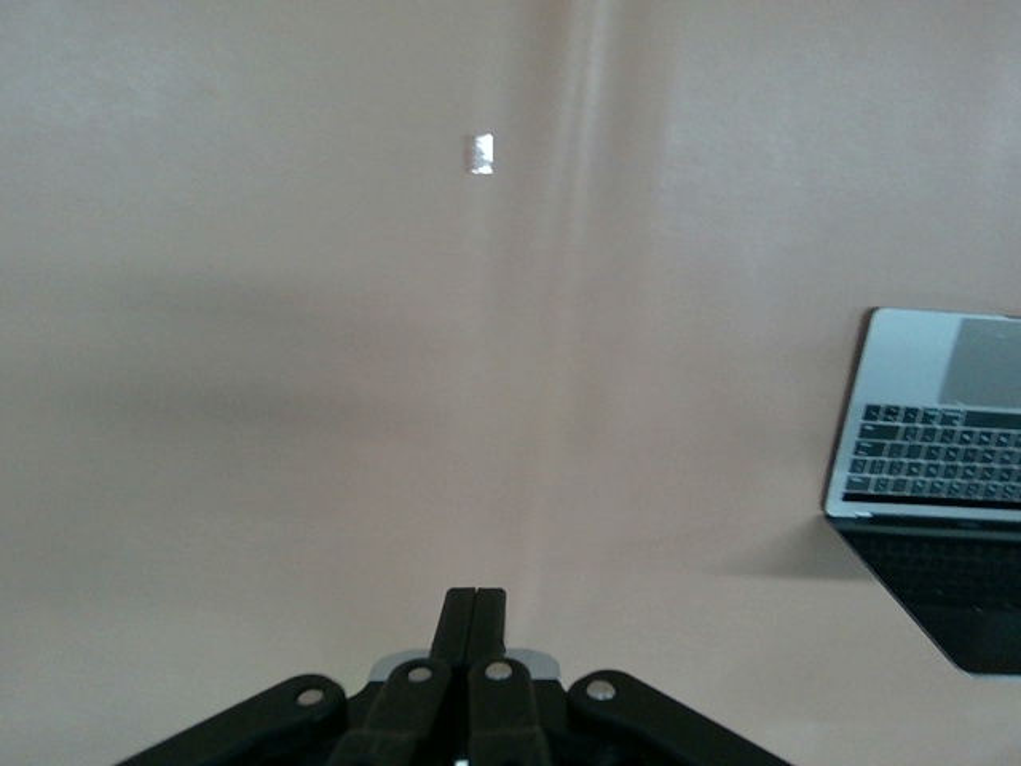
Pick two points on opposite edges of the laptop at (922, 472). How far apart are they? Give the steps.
Physical size ≈ 27.3 cm
Edges: (922, 311), (922, 629)
Size in pixels = 629 − 311 = 318 px
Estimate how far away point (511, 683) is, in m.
0.11
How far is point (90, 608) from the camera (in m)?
0.62
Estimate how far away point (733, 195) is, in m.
0.52
